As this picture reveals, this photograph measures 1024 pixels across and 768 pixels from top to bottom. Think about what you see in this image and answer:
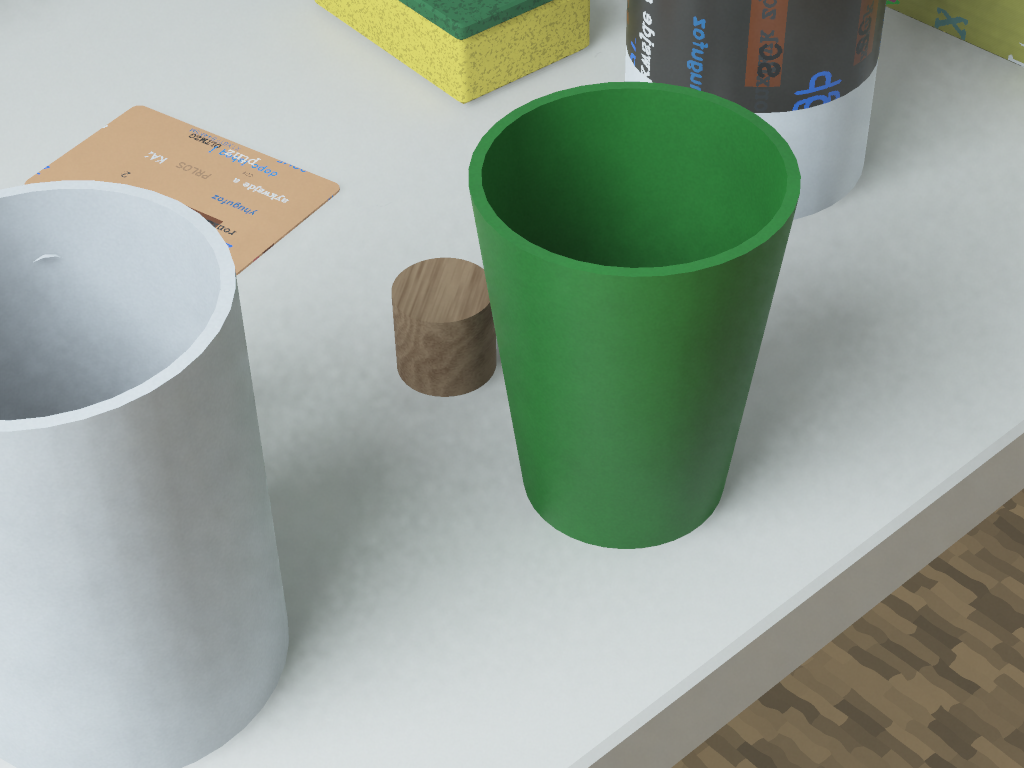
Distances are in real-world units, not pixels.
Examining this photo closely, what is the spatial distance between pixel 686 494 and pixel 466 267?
96 millimetres

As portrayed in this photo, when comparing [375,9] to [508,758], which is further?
[375,9]

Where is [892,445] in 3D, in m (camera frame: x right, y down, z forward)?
(0.100, 0.016, 0.484)

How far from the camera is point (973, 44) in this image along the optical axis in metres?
0.627

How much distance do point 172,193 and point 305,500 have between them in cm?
14.2

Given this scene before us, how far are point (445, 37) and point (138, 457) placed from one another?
27.8cm

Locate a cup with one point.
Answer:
(624, 340)

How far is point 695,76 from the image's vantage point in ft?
1.730

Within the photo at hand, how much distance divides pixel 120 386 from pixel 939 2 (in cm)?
33.7

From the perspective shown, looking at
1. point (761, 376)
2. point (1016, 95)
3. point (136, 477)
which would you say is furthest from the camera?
point (1016, 95)

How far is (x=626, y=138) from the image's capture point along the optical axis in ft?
1.464

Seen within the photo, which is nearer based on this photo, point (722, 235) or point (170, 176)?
point (722, 235)

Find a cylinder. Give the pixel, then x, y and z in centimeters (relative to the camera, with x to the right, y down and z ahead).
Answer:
[443,327], at (-1.8, -1.5, 48.4)

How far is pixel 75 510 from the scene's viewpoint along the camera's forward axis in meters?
0.351

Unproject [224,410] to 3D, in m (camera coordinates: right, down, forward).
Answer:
(-0.057, 0.005, 0.366)

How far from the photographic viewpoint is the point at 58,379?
425 mm

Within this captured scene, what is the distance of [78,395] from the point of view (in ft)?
1.409

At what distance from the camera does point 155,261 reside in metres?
0.399

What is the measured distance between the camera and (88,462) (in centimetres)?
34.5
